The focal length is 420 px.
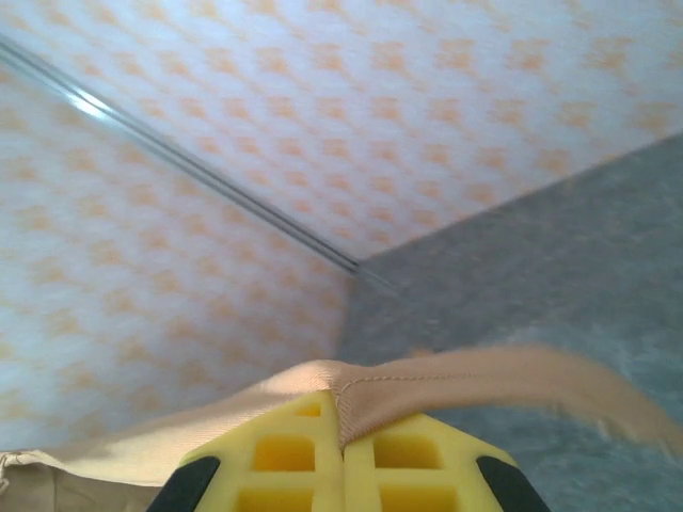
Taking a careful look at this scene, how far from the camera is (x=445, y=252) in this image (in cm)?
83.3

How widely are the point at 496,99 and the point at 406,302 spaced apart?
417mm

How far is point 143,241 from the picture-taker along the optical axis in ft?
2.70

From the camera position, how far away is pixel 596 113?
1.937ft

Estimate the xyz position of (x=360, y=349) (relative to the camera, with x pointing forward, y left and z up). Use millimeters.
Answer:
(895, -31, -208)

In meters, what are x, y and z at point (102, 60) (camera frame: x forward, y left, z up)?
(0.732, 0.430, 0.341)

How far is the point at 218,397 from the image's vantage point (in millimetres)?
833

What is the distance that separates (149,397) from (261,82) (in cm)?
59.4

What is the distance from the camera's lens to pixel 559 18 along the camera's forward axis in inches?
19.77

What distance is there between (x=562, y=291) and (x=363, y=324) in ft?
1.48

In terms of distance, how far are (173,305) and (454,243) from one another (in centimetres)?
57.1

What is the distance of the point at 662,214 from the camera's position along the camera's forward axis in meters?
0.53

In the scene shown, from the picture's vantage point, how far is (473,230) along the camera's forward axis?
2.615 feet

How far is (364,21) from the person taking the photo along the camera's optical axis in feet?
1.86

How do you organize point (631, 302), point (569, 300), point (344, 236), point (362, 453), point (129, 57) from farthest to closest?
point (344, 236) > point (129, 57) > point (569, 300) > point (631, 302) > point (362, 453)

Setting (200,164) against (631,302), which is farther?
(200,164)

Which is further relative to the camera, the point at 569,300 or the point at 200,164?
the point at 200,164

